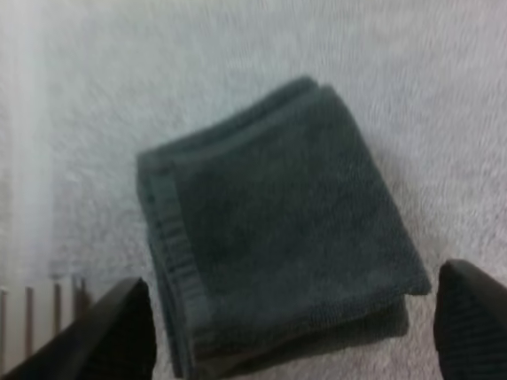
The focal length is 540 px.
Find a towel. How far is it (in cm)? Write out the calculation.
Pixel: (285, 258)
Edge pixels: (249, 108), (308, 354)
Apparent size = √((308 - 249)² + (354 - 108)²) = 253 px
True size ≈ 16.1 cm
Distance = focal length · true size / apparent size = 540 · 16.1 / 253 = 34.4 cm
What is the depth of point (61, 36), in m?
0.42
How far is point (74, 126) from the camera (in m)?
0.40
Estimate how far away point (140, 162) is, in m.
0.35
